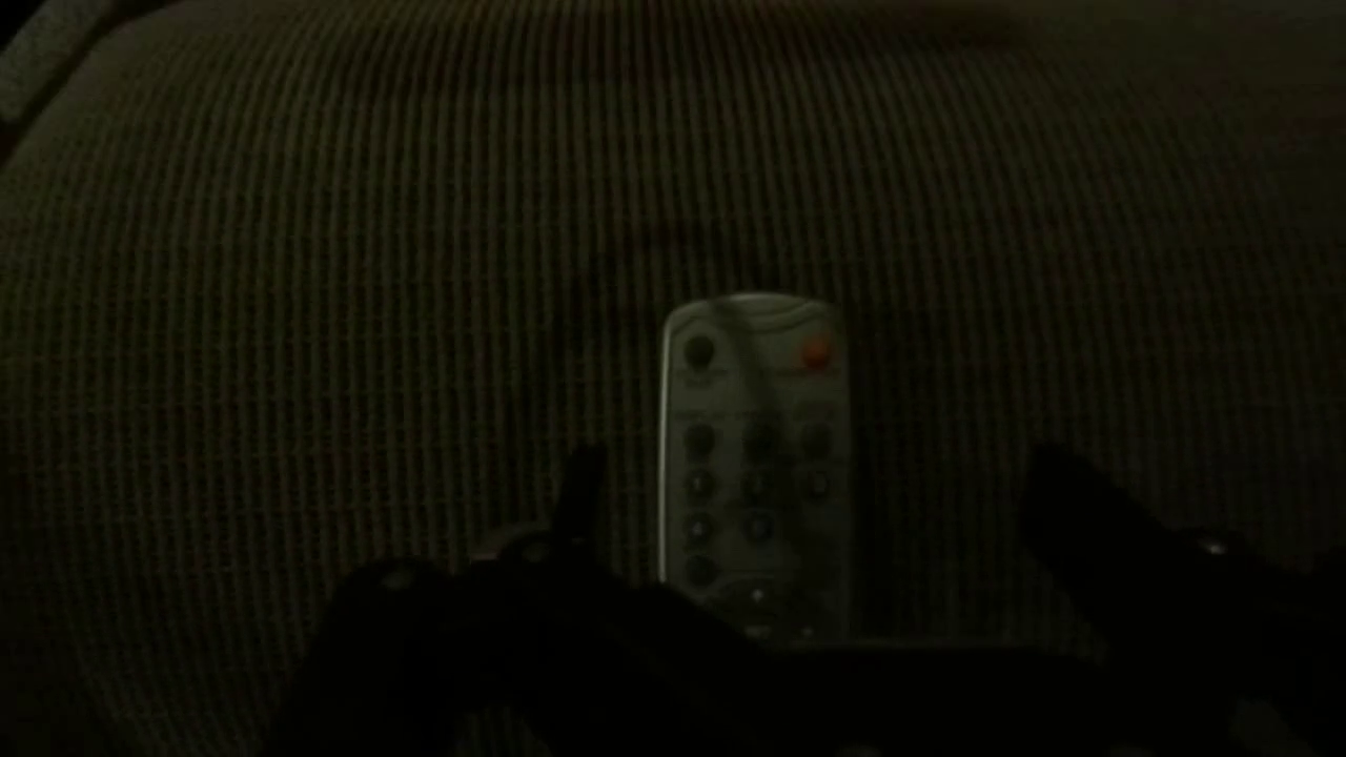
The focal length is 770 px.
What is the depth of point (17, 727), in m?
0.221
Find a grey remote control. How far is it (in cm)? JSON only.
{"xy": [755, 420], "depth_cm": 19.2}
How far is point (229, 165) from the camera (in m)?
0.221
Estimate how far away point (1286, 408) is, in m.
0.203
